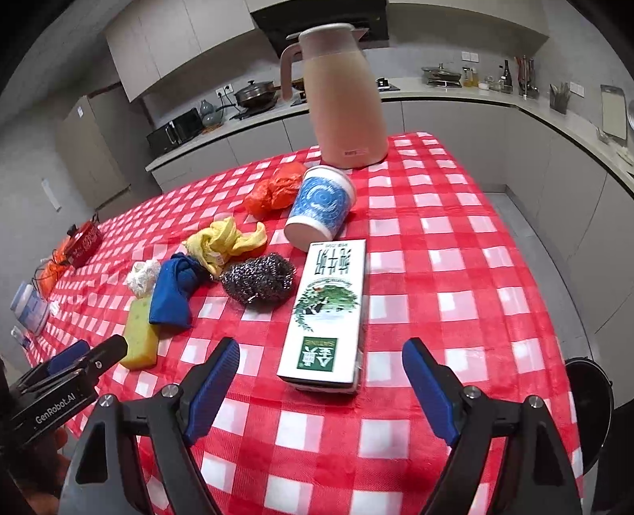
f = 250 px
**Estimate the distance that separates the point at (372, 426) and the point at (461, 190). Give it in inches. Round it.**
Approx. 13 in.

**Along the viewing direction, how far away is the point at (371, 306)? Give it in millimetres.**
Approx. 212 mm.

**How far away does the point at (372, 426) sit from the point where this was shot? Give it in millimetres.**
Approx. 140 mm.

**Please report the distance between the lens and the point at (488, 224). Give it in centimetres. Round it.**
Approx. 24 cm.

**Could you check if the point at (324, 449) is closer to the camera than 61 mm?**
No.

